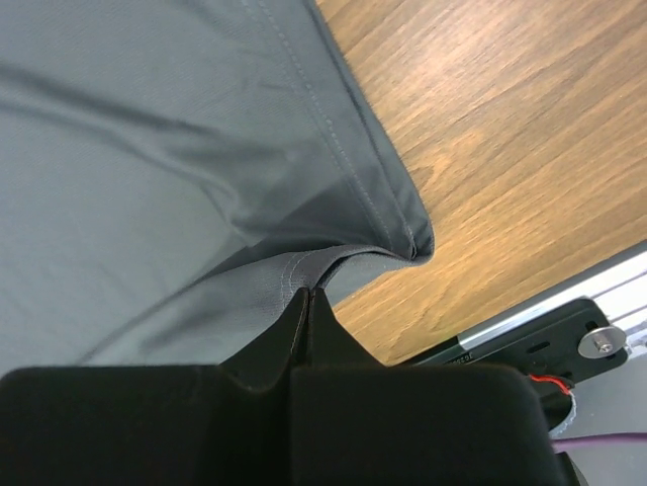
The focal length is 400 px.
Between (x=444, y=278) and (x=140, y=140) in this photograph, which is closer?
(x=140, y=140)

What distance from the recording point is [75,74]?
0.567ft

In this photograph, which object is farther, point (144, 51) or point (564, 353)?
point (564, 353)

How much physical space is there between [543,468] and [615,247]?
0.251 meters

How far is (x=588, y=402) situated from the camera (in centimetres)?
31.1

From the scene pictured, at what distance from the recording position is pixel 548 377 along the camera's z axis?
0.939 feet

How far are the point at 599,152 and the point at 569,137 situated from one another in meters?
0.019

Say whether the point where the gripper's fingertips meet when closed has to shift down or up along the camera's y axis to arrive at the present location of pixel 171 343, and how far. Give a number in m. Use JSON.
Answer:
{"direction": "down", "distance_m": 0.046}

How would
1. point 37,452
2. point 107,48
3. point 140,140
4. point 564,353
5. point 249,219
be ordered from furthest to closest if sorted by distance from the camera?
1. point 564,353
2. point 249,219
3. point 140,140
4. point 107,48
5. point 37,452

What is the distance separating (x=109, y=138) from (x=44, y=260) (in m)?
0.098

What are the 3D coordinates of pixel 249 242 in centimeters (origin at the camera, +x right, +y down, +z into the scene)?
(-4.3, -0.1, 22.2)

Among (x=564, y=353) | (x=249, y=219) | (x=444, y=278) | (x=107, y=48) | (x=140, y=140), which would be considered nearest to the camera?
(x=107, y=48)

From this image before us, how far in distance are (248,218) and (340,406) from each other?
189 mm

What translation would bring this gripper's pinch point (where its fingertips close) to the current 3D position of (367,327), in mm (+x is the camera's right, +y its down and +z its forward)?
(34, 35, 117)

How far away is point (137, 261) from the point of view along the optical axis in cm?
23.4

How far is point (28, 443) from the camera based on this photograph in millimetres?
31

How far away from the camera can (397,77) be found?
0.581ft

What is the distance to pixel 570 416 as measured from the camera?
318 millimetres

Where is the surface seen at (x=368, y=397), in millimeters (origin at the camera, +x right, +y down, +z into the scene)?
(3, 13, 33)

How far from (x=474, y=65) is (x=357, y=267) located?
114mm

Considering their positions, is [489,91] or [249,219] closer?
[489,91]

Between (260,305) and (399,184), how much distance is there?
0.345 feet

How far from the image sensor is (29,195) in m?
0.210

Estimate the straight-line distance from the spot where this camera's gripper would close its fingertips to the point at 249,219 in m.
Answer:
0.081

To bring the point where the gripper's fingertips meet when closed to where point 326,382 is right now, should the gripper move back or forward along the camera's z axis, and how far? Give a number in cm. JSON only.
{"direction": "back", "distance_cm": 11.5}

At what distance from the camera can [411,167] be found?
0.201m

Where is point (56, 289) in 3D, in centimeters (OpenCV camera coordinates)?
(-17.0, 2.8, 24.7)
